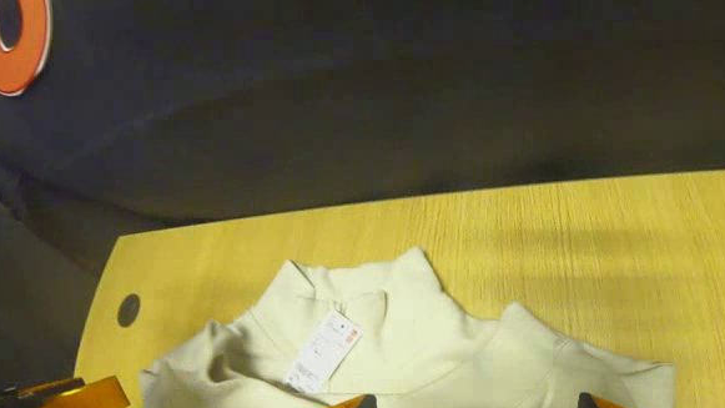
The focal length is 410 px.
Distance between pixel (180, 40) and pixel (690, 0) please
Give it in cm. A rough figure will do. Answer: about 37 cm
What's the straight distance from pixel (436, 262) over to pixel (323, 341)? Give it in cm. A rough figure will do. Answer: about 14 cm
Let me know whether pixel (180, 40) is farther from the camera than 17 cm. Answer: yes
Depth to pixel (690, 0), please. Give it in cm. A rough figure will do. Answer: about 16 cm
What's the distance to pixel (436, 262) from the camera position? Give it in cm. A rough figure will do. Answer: about 38 cm
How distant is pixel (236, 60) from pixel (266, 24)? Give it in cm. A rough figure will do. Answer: about 4 cm
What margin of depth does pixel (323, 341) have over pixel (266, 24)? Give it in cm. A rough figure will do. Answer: about 9 cm
